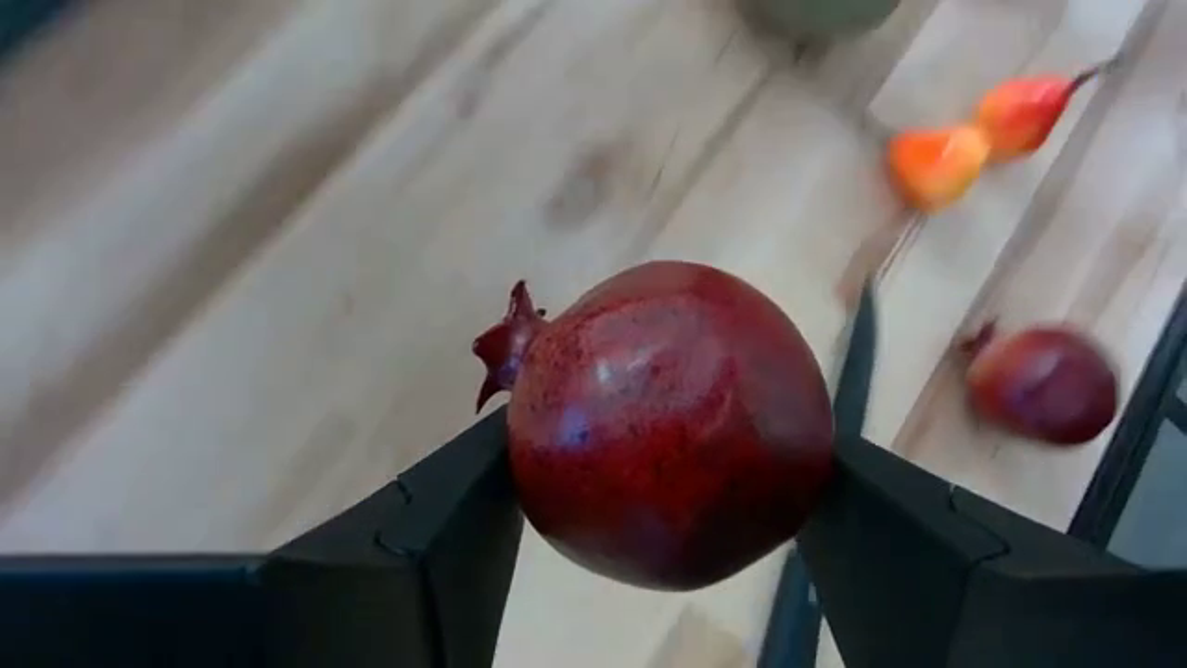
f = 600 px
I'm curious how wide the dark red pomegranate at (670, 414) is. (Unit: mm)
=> 43
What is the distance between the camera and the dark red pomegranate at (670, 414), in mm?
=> 71
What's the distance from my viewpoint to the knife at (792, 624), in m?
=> 0.211
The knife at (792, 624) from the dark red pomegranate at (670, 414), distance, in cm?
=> 17.8
